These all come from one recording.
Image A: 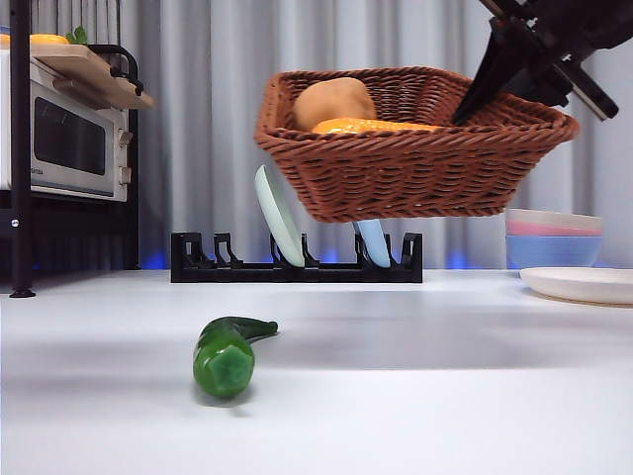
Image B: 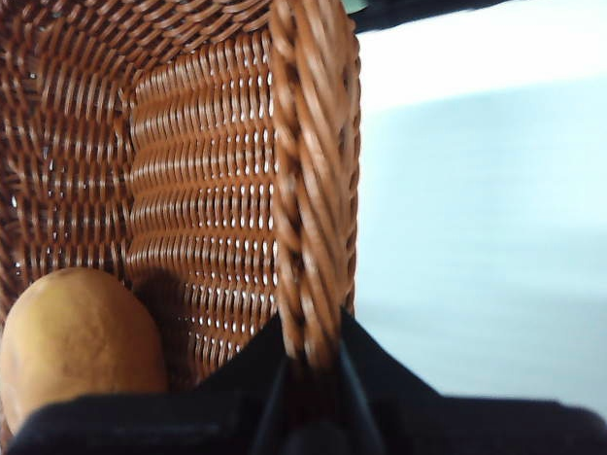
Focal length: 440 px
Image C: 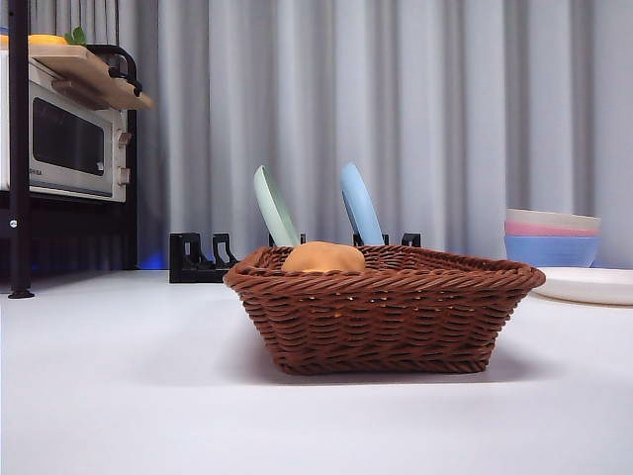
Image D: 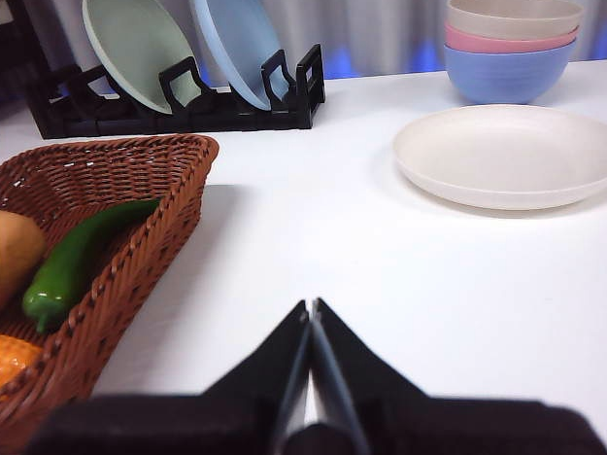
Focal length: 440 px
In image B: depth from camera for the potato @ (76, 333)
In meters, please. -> 0.169 m.
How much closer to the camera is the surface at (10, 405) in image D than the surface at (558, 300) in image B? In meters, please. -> 0.089 m.
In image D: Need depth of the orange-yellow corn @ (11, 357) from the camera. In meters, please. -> 0.222 m.
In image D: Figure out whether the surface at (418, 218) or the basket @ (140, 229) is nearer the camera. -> The basket @ (140, 229).
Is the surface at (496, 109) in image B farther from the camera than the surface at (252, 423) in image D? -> Yes.
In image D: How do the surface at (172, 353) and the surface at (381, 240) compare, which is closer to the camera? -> The surface at (172, 353).
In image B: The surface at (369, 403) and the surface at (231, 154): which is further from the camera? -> The surface at (231, 154).
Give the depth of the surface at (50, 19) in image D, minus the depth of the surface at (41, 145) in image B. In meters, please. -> 0.578 m.
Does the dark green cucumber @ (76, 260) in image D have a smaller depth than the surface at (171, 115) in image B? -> No.
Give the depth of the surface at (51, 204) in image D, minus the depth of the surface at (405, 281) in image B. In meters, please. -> 0.093 m.
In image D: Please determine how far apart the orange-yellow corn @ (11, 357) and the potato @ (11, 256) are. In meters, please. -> 0.086 m.
